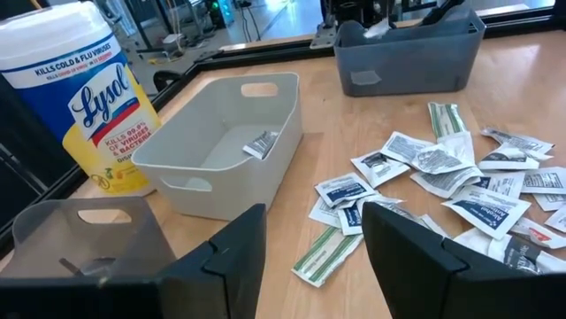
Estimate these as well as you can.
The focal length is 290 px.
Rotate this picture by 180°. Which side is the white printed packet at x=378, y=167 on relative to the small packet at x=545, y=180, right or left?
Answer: right
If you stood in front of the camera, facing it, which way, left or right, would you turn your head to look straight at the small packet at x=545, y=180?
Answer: left
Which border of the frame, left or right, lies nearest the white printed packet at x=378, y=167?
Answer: right
